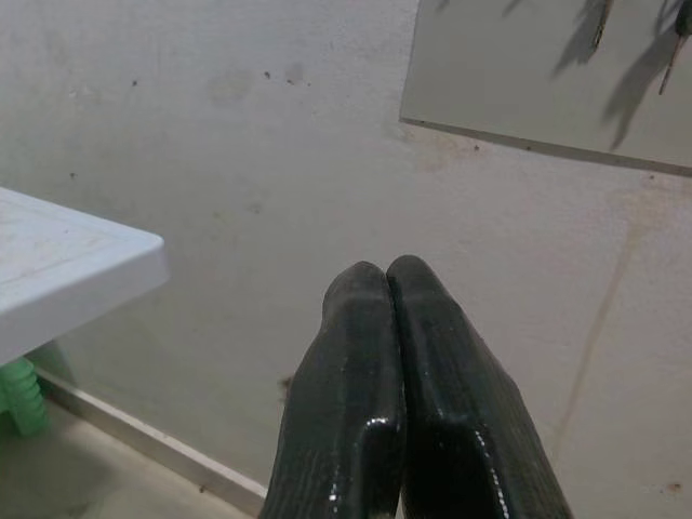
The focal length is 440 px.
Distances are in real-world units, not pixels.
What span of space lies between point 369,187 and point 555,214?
21.7 cm

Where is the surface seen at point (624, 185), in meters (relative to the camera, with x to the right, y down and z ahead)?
(0.280, -0.068, 0.438)

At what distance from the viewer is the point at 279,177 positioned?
61.1cm

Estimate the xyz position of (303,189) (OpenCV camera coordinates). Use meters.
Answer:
(-0.056, -0.087, 0.600)

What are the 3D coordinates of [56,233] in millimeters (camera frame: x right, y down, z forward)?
(-281, -20, 431)

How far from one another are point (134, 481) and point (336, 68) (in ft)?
2.996

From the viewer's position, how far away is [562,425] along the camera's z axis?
54.7cm

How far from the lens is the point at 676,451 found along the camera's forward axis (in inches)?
19.78

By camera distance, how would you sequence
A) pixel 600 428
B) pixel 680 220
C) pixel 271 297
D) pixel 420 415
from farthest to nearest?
pixel 271 297
pixel 600 428
pixel 680 220
pixel 420 415

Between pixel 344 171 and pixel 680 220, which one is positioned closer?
pixel 680 220

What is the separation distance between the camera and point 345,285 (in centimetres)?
8.3

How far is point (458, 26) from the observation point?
454 millimetres

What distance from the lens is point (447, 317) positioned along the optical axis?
0.071 meters

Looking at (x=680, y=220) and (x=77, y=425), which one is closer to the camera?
(x=680, y=220)

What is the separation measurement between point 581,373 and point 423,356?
539mm

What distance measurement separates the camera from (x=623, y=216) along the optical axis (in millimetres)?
448

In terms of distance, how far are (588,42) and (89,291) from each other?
50.4 centimetres

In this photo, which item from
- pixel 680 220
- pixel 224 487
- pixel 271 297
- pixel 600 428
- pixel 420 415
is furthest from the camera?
pixel 224 487

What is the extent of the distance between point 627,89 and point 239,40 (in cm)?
44.9

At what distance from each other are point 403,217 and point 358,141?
0.361 feet

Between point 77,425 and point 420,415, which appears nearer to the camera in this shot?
point 420,415

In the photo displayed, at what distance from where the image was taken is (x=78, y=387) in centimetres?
100.6

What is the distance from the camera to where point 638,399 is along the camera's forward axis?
1.639 feet
